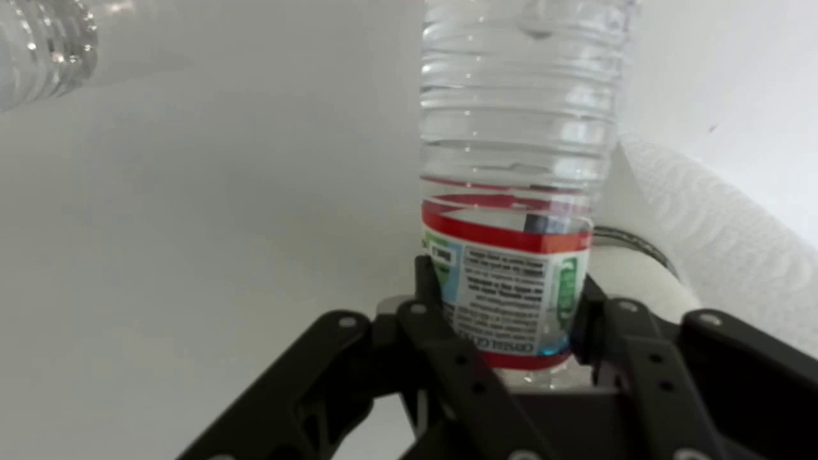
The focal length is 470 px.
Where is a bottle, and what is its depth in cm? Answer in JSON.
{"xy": [524, 64], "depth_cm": 12.3}
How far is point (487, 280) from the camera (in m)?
0.132
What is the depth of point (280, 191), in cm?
27.2
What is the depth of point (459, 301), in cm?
13.7
